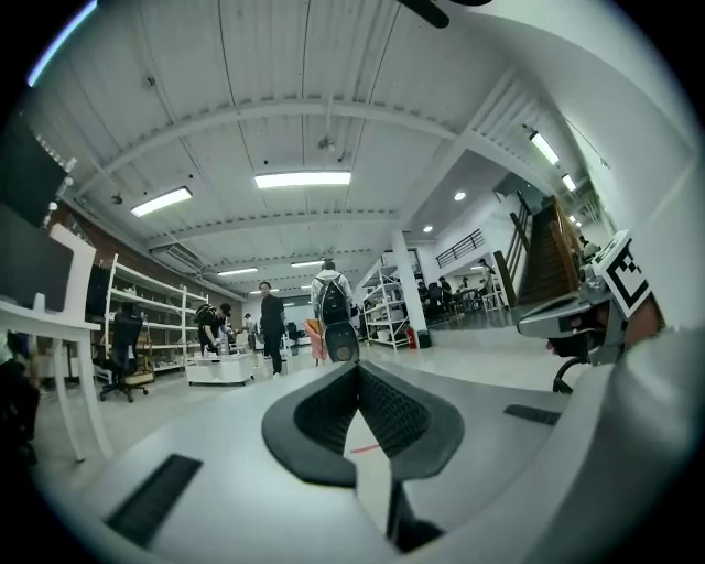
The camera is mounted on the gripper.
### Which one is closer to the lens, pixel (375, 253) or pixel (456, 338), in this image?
Pixel (456, 338), I think.

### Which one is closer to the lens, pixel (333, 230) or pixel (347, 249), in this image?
Pixel (333, 230), I think.

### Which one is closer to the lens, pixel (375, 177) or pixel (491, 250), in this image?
Pixel (375, 177), I think.

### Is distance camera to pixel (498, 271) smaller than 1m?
No.

